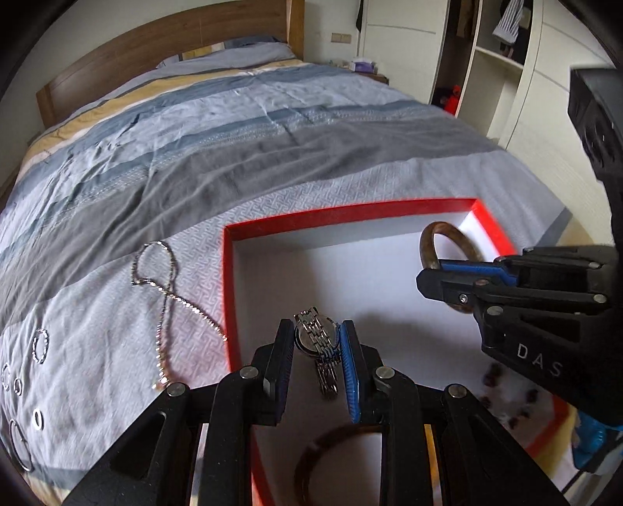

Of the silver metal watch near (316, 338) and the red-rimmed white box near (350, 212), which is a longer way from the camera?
the red-rimmed white box
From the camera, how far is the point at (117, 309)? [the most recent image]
144 mm
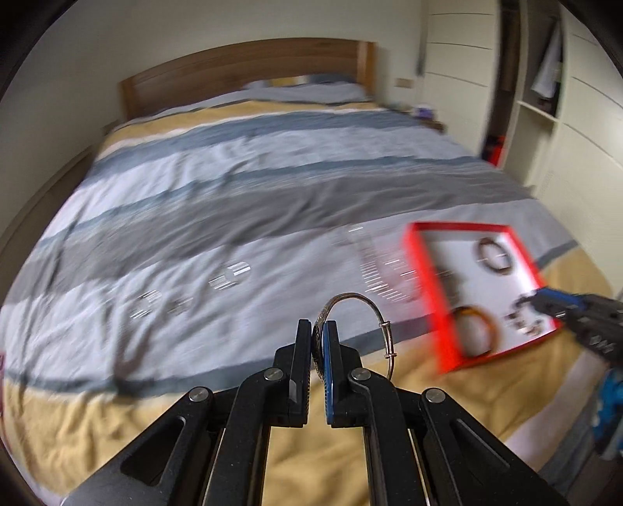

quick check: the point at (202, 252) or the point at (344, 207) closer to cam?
the point at (202, 252)
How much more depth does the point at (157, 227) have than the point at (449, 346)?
168 mm
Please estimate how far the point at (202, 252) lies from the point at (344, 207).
244 mm
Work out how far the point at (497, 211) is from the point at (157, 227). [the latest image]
702 mm
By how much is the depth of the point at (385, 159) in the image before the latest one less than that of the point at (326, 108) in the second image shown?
824 mm
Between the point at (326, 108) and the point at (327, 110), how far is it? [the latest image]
76 mm
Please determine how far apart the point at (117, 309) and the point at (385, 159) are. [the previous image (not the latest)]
320 mm
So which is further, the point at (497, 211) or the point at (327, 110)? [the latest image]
the point at (327, 110)
